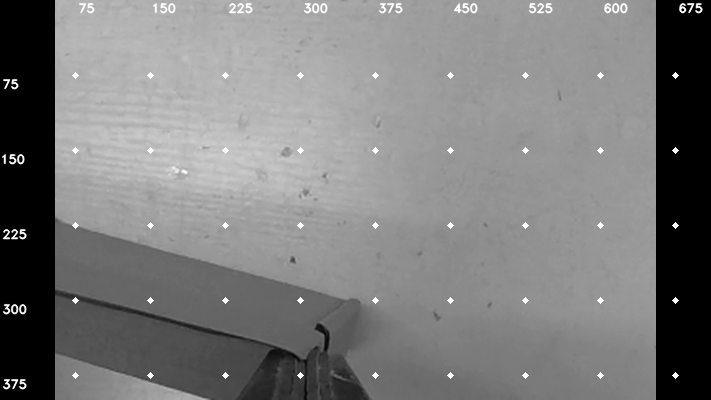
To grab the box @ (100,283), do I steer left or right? The side of the gripper that the box @ (100,283) is on is the left.
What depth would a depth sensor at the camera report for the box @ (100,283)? Measured from the camera, the box @ (100,283) is 174 mm away.
